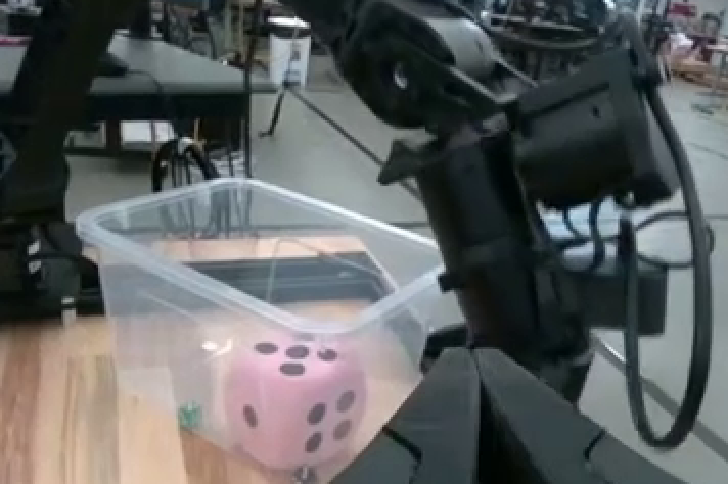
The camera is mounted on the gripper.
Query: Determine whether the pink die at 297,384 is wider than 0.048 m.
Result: Yep.
